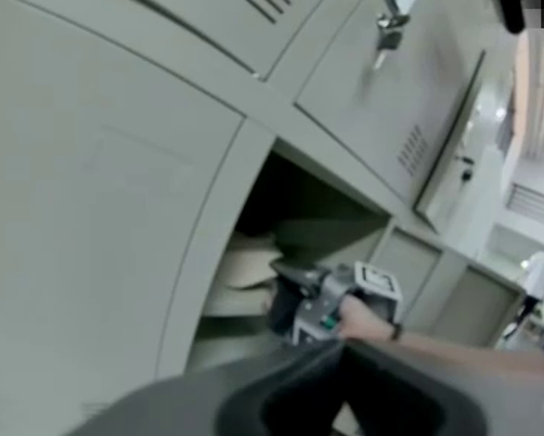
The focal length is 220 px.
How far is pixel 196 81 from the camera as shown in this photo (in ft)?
0.462

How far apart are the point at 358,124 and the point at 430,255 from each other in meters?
0.231

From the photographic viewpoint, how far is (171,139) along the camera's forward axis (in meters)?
0.149

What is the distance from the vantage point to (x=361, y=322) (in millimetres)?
214

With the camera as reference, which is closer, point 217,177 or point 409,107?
point 217,177

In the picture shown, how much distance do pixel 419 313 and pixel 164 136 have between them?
384mm

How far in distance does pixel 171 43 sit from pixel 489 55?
60.8 cm

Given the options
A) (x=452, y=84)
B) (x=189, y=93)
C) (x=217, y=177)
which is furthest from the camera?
(x=452, y=84)

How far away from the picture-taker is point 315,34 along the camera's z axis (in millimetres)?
158

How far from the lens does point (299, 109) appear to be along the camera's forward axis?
184mm

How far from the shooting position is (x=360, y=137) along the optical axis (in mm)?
225

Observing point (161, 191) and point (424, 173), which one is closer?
point (161, 191)

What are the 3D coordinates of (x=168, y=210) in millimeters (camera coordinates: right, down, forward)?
(-75, -6, 166)

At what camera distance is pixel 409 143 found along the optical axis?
269mm

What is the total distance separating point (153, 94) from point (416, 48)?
0.294 meters

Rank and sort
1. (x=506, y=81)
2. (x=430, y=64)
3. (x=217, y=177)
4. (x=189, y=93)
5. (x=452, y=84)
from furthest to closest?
(x=506, y=81)
(x=452, y=84)
(x=430, y=64)
(x=217, y=177)
(x=189, y=93)

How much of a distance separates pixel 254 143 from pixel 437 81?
0.302 meters

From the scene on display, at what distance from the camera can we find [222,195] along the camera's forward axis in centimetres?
18.1

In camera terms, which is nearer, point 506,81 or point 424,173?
point 424,173

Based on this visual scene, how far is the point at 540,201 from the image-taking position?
2798mm

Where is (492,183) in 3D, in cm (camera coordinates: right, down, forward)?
(66.5, -11.8, 46.9)

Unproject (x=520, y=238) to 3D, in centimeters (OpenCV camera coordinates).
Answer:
(583.7, 46.6, 320.4)

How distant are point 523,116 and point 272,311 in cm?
590.5
